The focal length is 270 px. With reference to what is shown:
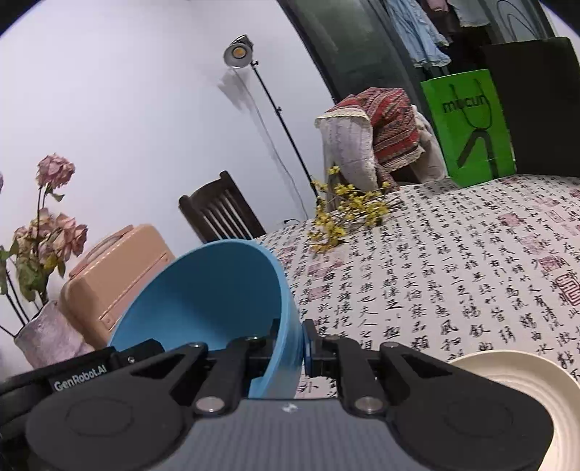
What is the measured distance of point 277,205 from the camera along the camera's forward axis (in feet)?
5.812

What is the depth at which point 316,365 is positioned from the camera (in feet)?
0.298

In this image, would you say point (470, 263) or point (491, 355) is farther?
point (470, 263)

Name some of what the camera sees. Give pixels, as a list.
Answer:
- cream plate [515,377]

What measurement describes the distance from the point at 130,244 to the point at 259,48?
171.5 centimetres

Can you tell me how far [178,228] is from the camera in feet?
3.092

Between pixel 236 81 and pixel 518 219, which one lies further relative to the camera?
pixel 236 81

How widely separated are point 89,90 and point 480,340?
1235mm

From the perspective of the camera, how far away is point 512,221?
1.164 feet

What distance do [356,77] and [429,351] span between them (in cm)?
201.7

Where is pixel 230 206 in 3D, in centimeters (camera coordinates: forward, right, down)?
(124.0, -28.5, -26.2)

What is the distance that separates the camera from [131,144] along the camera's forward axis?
79.5cm

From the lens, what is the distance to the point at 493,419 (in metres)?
0.039

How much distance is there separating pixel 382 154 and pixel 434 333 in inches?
38.11

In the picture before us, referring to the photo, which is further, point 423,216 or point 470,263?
point 423,216

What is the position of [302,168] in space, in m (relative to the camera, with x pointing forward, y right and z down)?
(1.803, 0.083, -0.647)

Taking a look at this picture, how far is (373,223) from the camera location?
1.942 feet

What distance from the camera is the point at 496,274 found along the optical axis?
0.293 meters
